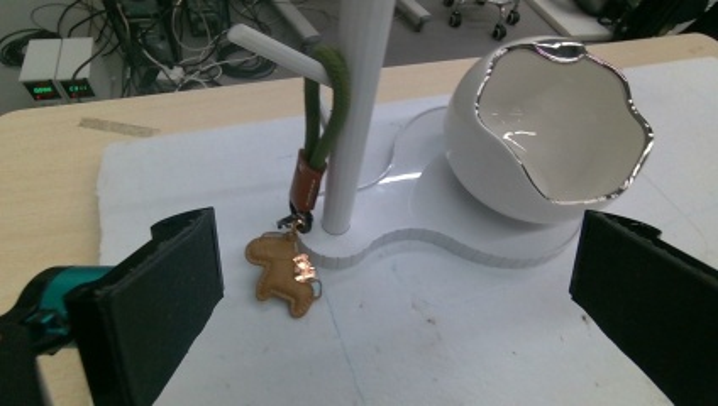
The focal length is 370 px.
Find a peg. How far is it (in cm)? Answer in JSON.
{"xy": [273, 51], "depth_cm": 13.2}
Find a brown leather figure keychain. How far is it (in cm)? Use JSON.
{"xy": [281, 273], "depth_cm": 23.6}
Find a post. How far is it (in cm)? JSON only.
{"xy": [361, 102], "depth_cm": 16.6}
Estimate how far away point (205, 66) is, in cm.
135.2
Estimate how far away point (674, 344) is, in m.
0.07
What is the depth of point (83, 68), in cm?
105.9
